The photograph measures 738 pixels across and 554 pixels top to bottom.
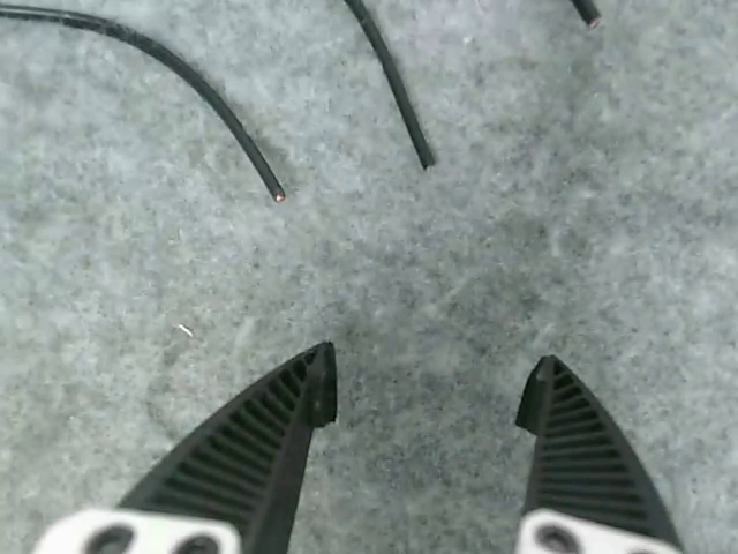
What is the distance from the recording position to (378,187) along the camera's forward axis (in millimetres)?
142

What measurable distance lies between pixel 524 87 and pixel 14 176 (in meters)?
0.14

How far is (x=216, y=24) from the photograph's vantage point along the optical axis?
147 mm

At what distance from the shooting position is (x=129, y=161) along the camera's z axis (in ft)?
0.47

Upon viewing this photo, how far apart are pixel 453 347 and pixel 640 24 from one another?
0.11m

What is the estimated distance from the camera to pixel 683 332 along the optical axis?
139mm

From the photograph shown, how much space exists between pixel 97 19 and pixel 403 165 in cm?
9.5

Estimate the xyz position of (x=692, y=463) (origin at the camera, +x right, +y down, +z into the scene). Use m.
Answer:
(0.081, 0.048, 0.135)

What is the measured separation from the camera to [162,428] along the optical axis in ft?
0.44

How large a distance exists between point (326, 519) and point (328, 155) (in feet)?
0.32

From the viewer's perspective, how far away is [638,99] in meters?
0.15

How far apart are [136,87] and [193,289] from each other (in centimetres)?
5.9

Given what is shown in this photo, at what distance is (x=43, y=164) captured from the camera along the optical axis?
0.14m

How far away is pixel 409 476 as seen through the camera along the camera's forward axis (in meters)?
0.13

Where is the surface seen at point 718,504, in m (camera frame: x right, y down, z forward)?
(0.087, 0.059, 0.134)

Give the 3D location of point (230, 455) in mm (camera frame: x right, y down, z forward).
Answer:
(-26, 31, 90)

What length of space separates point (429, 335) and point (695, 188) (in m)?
0.08

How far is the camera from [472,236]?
141 mm
